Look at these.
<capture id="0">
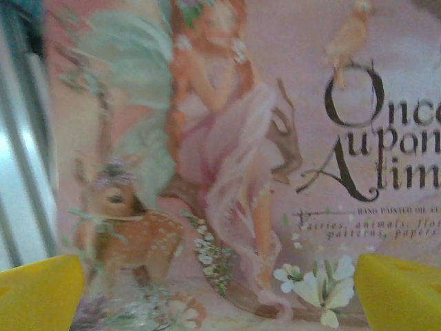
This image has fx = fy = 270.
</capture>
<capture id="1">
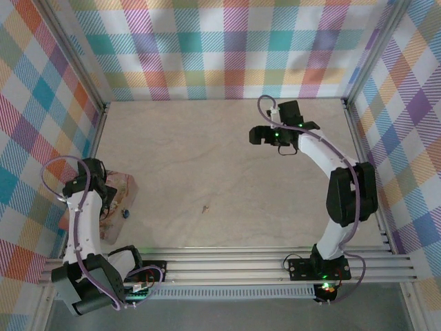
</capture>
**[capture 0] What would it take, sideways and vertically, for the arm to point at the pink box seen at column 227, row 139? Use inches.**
right by 0.2 and up by 1.1

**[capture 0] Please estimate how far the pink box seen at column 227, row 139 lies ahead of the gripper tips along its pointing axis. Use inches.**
2.0

